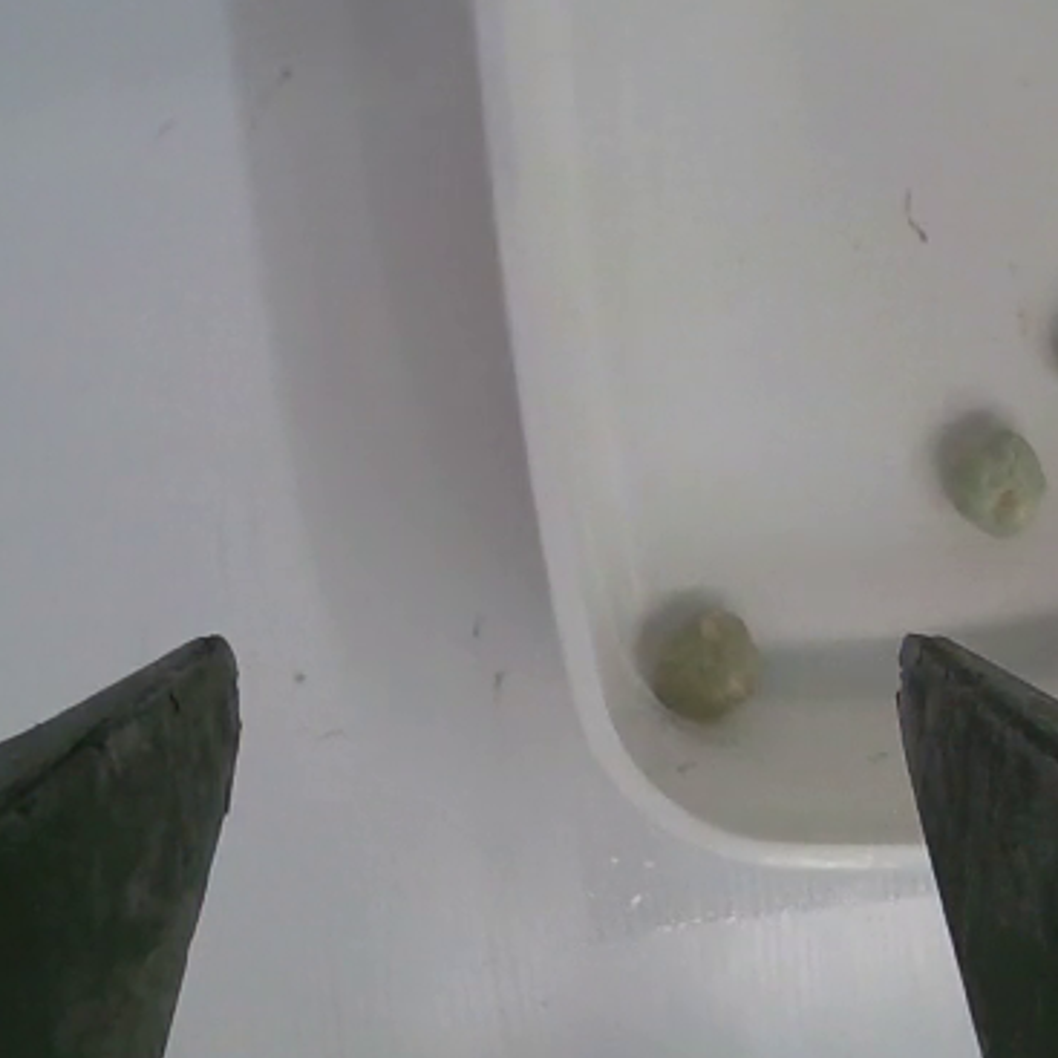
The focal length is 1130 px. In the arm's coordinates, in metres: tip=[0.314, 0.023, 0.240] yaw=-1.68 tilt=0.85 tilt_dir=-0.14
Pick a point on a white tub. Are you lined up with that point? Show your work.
White tub: pixel (846, 102)
Where the gripper would land if it went straight down: (557, 577)
Gap right in the image ≈ 0.097 m
Gap up in the image ≈ 0.150 m
Image right, in the arm's axes = (cos(yaw), sin(yaw)) = (cos(-1.68), sin(-1.68)) = (-0.109, -0.994)
Image up, in the arm's axes = (-sin(yaw), cos(yaw)) = (0.994, -0.109)
Move = gap right * image right + gap up * image up = 0.097 * (-0.109, -0.994) + 0.150 * (0.994, -0.109) = (0.139, -0.113) m
Target = tip + move = (0.314, 0.023) + (0.139, -0.113) = (0.453, -0.090) m
Length of the move = sqrt(0.139^2 + (-0.113)^2) = 0.179 m
Lined up (within 0.02 m)? 0.179 >= 0.02, so no
